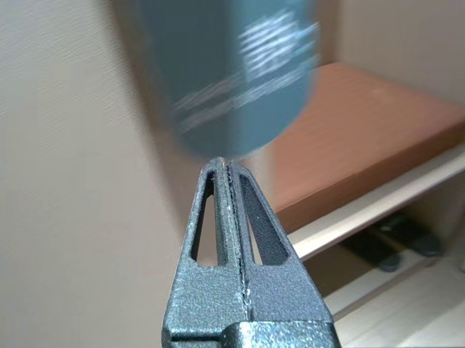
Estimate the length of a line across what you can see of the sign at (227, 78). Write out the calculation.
True span ≈ 8.9 cm
Edges: (153, 78), (311, 78)
Apparent span = 311 - 153 = 158 px
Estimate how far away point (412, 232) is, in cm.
95.1
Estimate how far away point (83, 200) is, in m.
0.23
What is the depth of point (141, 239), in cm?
27.9
